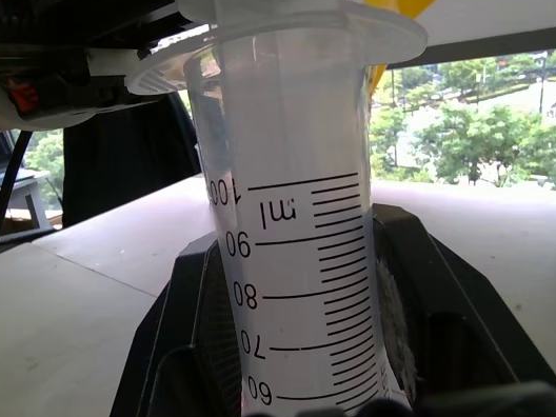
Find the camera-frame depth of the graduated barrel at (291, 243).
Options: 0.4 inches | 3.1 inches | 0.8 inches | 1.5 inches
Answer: 3.1 inches
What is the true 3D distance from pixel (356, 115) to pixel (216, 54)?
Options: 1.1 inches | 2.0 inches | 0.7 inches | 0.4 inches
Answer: 1.1 inches
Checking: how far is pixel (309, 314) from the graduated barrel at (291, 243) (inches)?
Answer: 0.6 inches
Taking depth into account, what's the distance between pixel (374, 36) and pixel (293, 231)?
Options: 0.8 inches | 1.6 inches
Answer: 1.6 inches
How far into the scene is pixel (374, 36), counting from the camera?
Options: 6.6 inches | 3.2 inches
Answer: 3.2 inches
